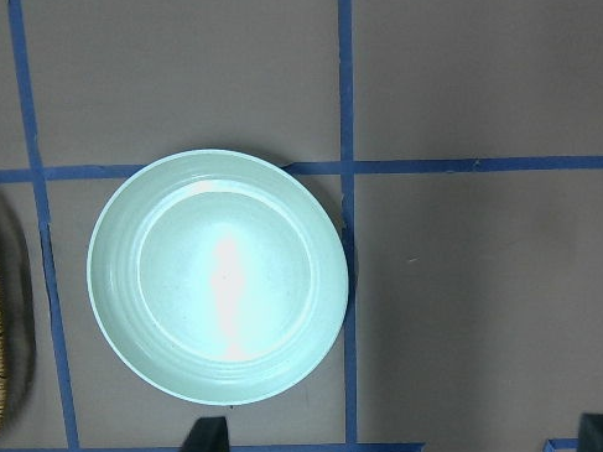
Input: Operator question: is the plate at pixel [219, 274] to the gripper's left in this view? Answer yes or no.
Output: yes
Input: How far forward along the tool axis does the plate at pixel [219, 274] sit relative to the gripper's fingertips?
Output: 29.9 centimetres
